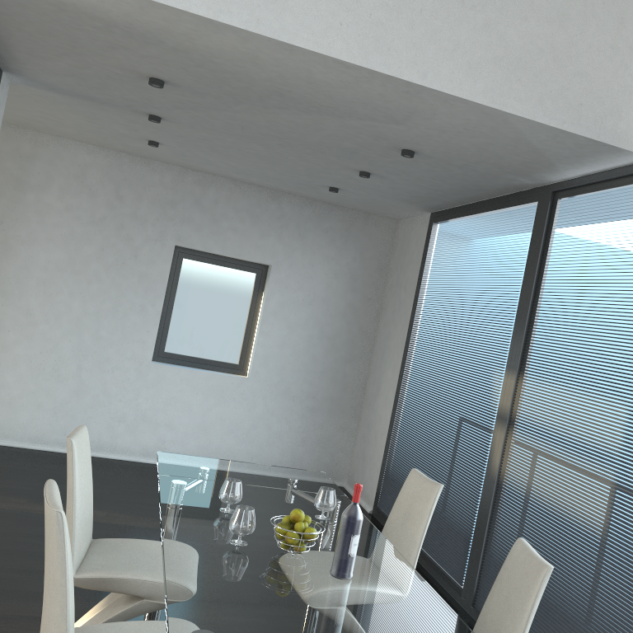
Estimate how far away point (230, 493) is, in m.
3.03
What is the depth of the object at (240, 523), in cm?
269.6
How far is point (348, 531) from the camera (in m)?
2.52
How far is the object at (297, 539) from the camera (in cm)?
269.8
